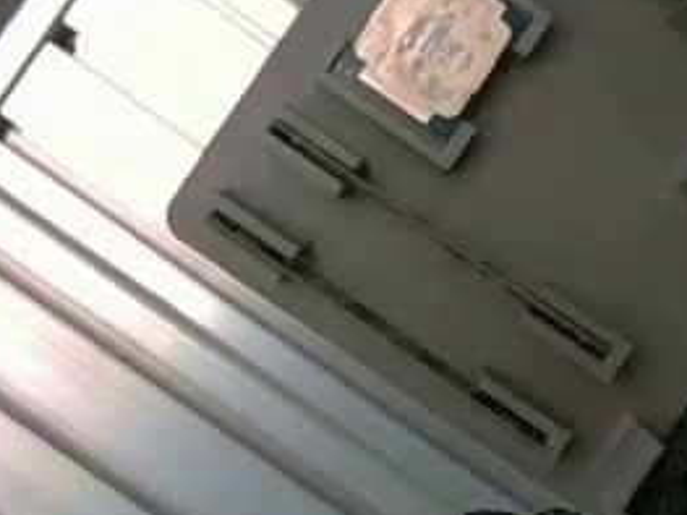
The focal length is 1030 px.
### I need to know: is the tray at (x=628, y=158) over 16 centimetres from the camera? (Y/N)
Y

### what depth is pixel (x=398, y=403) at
roughly 37.4 centimetres

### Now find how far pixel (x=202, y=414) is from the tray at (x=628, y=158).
roughly 17.8 centimetres

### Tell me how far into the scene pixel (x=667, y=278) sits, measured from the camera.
roughly 35.3 centimetres

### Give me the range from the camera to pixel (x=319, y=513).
roughly 37.9 centimetres

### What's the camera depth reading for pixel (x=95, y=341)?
roughly 38.6 centimetres

